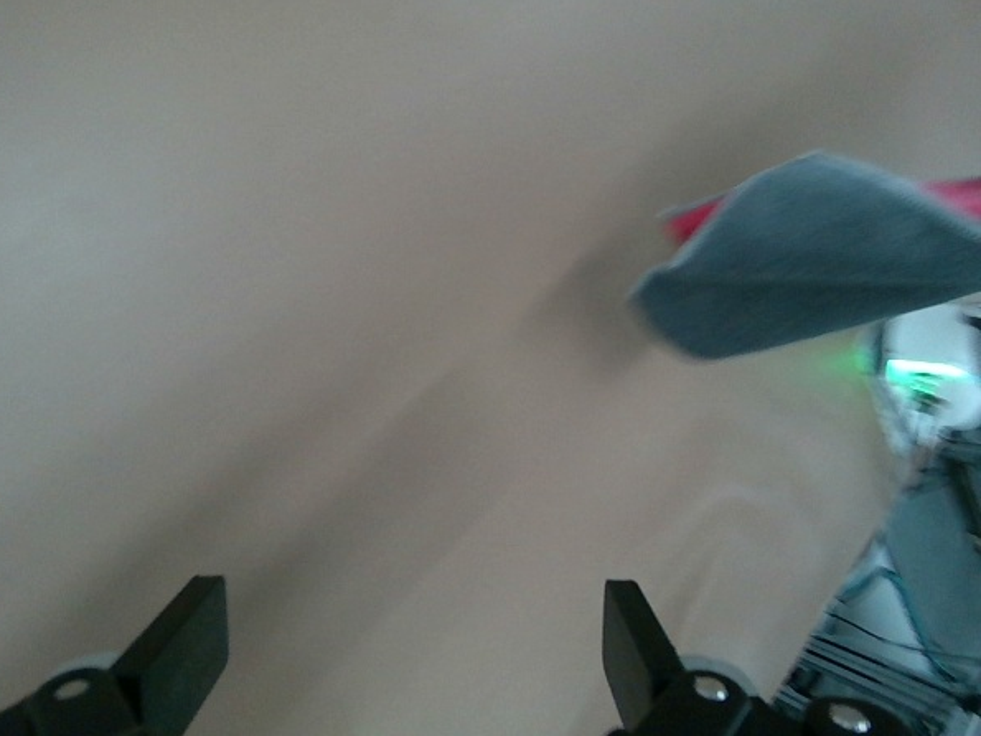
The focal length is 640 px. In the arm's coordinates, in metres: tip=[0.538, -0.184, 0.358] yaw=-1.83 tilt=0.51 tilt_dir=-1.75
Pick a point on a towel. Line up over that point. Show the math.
Towel: pixel (825, 245)
Where the gripper would land: (212, 411)
Offset right in the picture ≈ 0.392 m
Offset up in the picture ≈ 0.118 m
Picture right, in the arm's axes = (cos(yaw), sin(yaw)) = (cos(-1.83), sin(-1.83)) = (-0.256, -0.967)
Picture up, in the arm's axes = (-sin(yaw), cos(yaw)) = (0.967, -0.256)
Move = offset right · picture right + offset up · picture up = 0.392 · (-0.256, -0.967) + 0.118 · (0.967, -0.256) = (0.014, -0.409) m
Target = tip + move = (0.538, -0.184) + (0.014, -0.409) = (0.552, -0.593) m
Length of the move = √(0.014² + (-0.409)²) = 0.409 m
Lined up before the move (within 0.02 m)? 0.409 ≥ 0.02, so no
